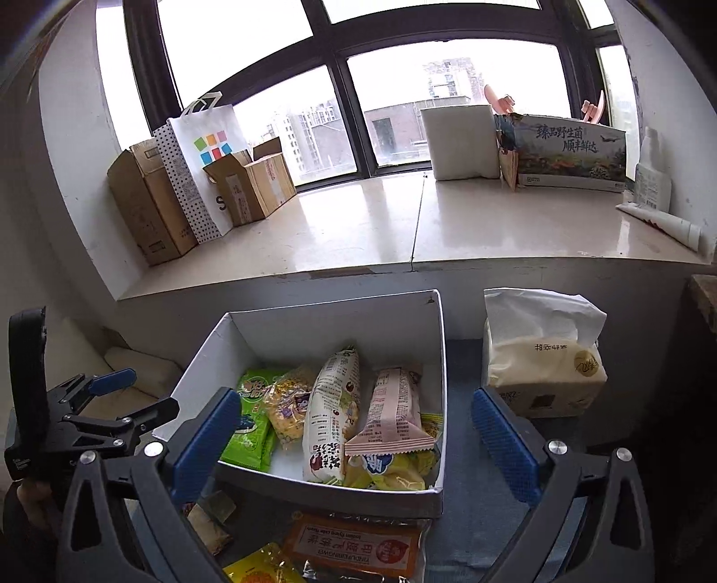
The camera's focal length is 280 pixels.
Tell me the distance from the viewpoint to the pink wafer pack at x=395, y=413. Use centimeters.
Roughly 22.1 cm from the viewpoint.
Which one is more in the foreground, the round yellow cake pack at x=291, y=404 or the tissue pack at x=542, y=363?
It's the tissue pack.
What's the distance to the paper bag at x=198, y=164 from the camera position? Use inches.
24.1 in.
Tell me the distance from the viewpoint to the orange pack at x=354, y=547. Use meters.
The camera is 0.187 m from the orange pack at x=354, y=547.
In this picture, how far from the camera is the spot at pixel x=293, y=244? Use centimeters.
It's about 47.9 cm away.
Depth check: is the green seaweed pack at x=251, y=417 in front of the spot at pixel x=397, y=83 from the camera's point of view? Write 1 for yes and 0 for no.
1
